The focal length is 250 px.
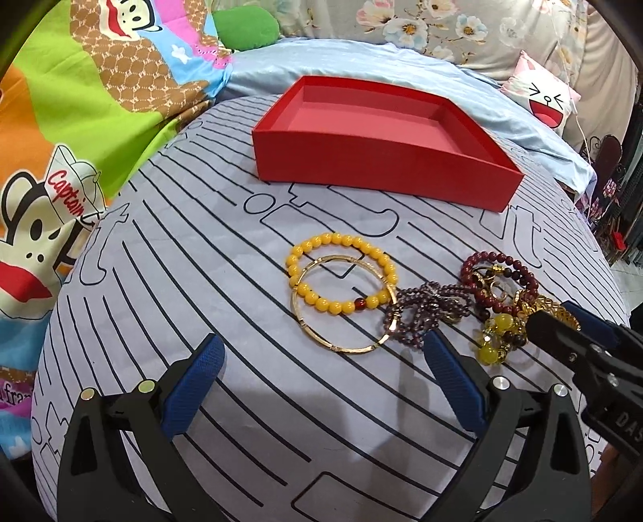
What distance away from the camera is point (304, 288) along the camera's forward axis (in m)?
0.14

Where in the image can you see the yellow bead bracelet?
[342,276]

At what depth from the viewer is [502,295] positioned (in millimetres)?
148

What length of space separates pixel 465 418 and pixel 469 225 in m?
0.17

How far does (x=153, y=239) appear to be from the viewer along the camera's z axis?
164 millimetres

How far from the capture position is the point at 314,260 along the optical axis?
16.0cm

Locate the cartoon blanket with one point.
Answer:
(80, 100)

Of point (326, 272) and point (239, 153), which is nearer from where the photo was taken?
point (326, 272)

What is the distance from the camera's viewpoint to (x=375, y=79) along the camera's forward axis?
0.40 m

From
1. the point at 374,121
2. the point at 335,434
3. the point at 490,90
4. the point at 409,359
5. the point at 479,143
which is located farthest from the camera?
the point at 490,90

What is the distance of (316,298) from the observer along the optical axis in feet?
0.46

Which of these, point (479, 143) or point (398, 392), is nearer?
point (398, 392)

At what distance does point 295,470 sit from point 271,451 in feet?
0.05

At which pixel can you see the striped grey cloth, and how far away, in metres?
(225, 281), 0.147 metres

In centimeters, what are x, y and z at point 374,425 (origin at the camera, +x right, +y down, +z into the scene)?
(2.7, 8.3, 10.2)

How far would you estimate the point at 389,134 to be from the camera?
0.28 metres

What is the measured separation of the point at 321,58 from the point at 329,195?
577 millimetres

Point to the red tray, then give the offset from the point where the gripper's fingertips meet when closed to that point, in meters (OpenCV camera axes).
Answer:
[382,169], offset (0.049, -0.108, 0.054)

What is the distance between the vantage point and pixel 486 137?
21.2 centimetres

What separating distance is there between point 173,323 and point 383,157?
18.7 cm

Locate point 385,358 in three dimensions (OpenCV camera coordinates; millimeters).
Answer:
(35, 53, 125)
